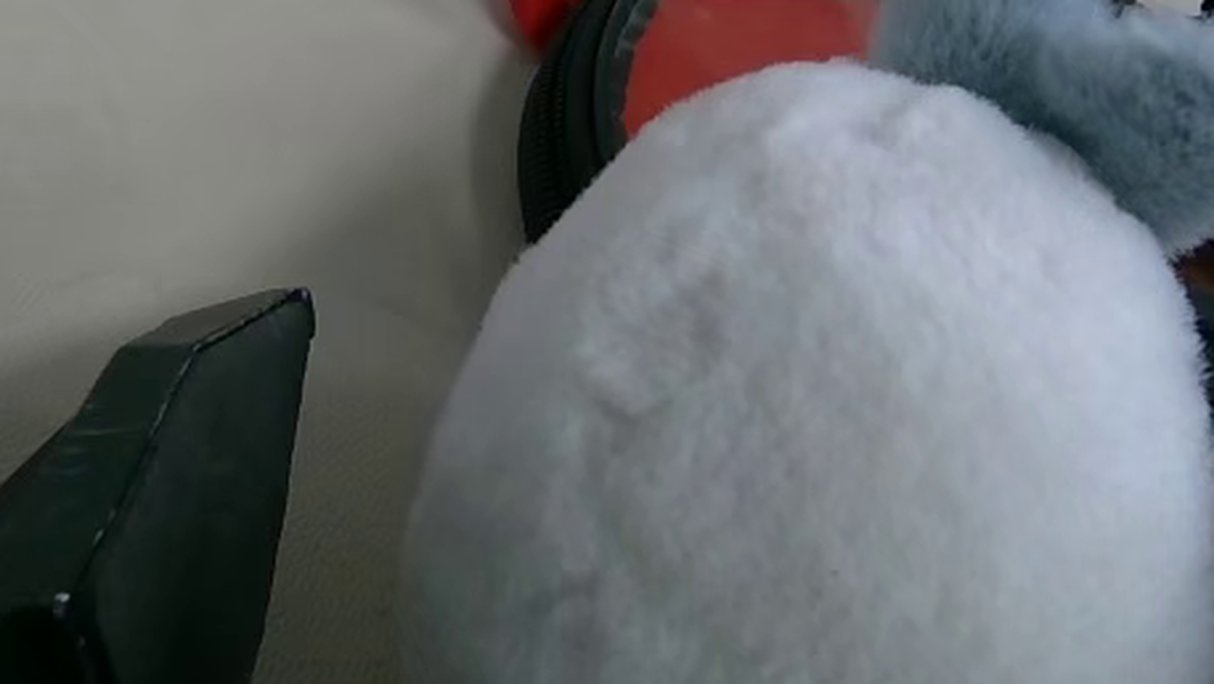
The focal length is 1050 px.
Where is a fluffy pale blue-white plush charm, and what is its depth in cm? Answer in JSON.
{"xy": [830, 428], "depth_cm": 6.4}
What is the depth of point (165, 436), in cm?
6.9
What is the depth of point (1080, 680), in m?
0.061
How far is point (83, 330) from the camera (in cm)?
11.0
